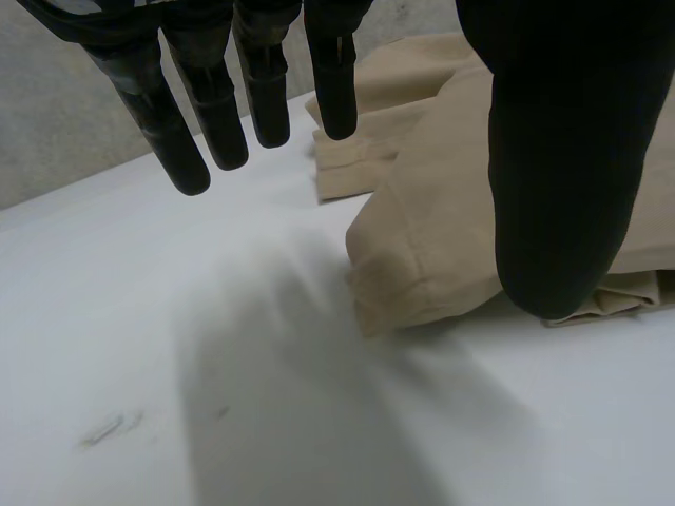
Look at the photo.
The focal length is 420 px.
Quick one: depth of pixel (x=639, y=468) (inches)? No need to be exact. 4 in
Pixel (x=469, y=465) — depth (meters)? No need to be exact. 0.12 m
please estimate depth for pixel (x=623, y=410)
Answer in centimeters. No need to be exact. 12 cm
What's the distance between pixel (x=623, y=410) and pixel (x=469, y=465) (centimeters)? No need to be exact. 5 cm
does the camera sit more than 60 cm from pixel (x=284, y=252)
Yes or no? no
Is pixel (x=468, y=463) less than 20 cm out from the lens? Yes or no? yes
